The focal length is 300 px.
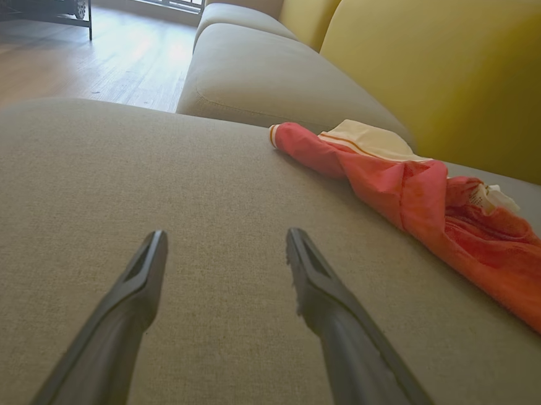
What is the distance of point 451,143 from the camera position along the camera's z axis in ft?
2.516

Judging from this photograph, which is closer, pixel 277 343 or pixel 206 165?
pixel 277 343

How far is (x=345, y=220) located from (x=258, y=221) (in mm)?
90

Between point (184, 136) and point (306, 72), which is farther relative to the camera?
point (306, 72)

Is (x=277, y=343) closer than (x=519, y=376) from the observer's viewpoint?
Yes

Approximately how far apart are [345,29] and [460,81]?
79.6 centimetres

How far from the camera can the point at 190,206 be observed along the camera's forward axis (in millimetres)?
259

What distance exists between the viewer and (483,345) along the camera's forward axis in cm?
24.1

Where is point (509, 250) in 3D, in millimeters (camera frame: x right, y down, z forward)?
(210, 43, 292)

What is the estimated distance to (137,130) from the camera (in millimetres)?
353

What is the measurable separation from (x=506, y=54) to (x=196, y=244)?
773mm

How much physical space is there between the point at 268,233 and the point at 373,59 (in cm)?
106.4

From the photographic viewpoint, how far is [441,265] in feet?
0.964

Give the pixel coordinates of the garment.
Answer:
(448, 225)

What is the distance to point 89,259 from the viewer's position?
0.190m

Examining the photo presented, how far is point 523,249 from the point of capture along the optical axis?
29.2cm

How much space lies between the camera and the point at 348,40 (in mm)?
1329

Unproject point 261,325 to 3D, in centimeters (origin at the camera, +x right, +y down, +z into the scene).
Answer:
(-0.6, 8.0, 19.5)
